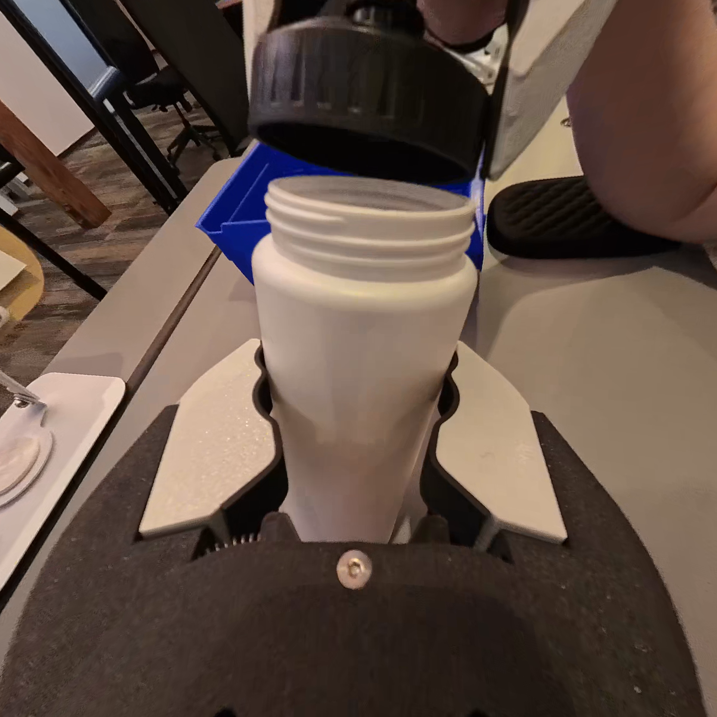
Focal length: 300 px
spatial distance the white bottle near 362,341 to point 321,113	2.0 inches
spatial distance point 617,158 to point 438,433	12.1 inches
spatial distance point 253,409 to point 683,177	14.0 inches
spatial distance point 71,45 to point 125,191	107.3 inches
farther object (point 617,158 | the white bottle near 362,341)	point 617,158
deeper of point 321,113 and point 71,45	point 71,45
